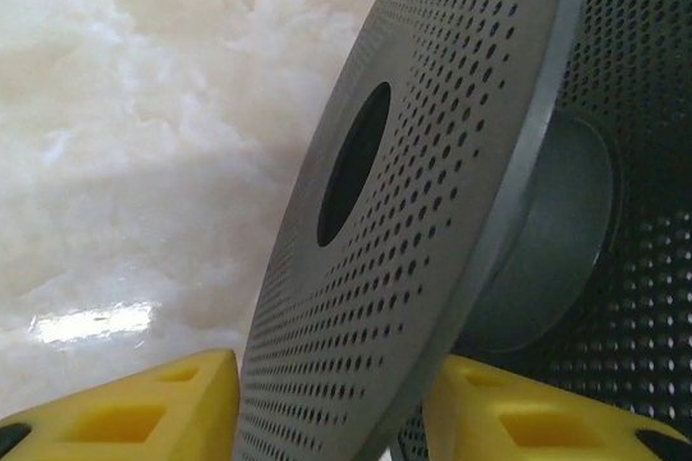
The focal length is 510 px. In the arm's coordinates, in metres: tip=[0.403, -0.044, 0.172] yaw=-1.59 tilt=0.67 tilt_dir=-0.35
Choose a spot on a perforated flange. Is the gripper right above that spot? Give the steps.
Perforated flange: at (650, 343)
Spot straight below the gripper: (332, 377)
Error right in the image ≈ 0.079 m
Error up in the image ≈ 0.004 m
Image right, in the arm's axes = (cos(yaw), sin(yaw)) = (cos(-1.59), sin(-1.59)) = (-0.019, -1.000)
Image up, in the arm's axes = (-sin(yaw), cos(yaw)) = (1.000, -0.019)
Move = error right · image right + error up · image up = 0.079 · (-0.019, -1.000) + 0.004 · (1.000, -0.019) = (0.002, -0.079) m
Goal = tip + move = (0.403, -0.044) + (0.002, -0.079) = (0.405, -0.123) m
Distance to move = √(0.002² + (-0.079)²) = 0.079 m
Lined up (within 0.02 m)? 0.079 ≥ 0.02, so no
